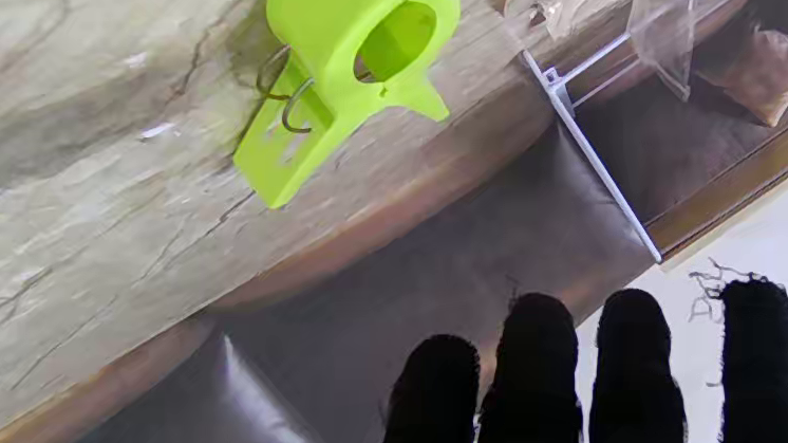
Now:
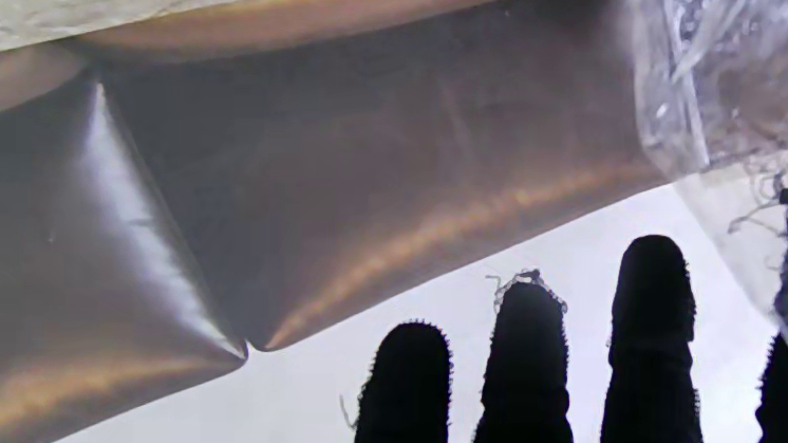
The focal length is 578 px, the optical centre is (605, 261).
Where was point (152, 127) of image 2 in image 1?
[268, 353]
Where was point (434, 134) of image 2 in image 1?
[462, 294]
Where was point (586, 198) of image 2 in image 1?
[585, 304]
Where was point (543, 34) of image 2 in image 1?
[517, 197]
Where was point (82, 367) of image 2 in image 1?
out of view
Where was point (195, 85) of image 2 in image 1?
[290, 314]
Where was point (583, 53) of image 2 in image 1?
[549, 201]
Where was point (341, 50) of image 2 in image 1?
[381, 256]
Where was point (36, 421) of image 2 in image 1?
out of view
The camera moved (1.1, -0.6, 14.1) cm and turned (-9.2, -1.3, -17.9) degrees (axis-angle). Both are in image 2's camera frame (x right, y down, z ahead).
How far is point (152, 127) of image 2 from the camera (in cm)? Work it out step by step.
In image 1: (268, 353)
Lens distortion: small
Without the rotation = (268, 353) rotated by (9.2, 1.3, 17.9) degrees = (287, 156)
Parallax in x = 287 - 152 = 135 px
Pixels from centre = 287 - 605 = -318 px
Depth = (focal length · move right - pixels from centre · move ahead) / parallax = (578 · 1.1 - (-318) · 14.1) / 135 = (635.8 - (-4483.8)) / 135 = 5119.6 / 135 = 37.9 cm
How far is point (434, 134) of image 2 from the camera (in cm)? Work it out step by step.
In image 1: (462, 294)
Lens distortion: small
Without the rotation = (462, 294) rotated by (9.2, 1.3, 17.9) degrees = (486, 159)
Parallax in x = 486 - 434 = 52 px
Pixels from centre = 486 - 605 = -119 px
Depth = (focal length · move right - pixels from centre · move ahead) / parallax = (578 · 1.1 - (-119) · 14.1) / 52 = (635.8 - (-1677.9)) / 52 = 2313.7 / 52 = 44.5 cm
